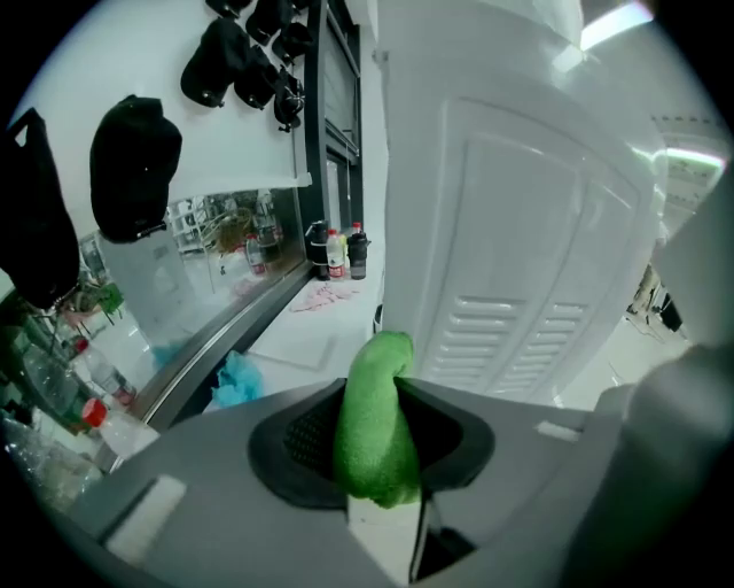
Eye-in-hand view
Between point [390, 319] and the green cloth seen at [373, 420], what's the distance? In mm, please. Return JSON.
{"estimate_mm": 69}
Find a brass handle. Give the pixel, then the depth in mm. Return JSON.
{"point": null, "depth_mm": null}
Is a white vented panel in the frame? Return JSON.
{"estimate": true}
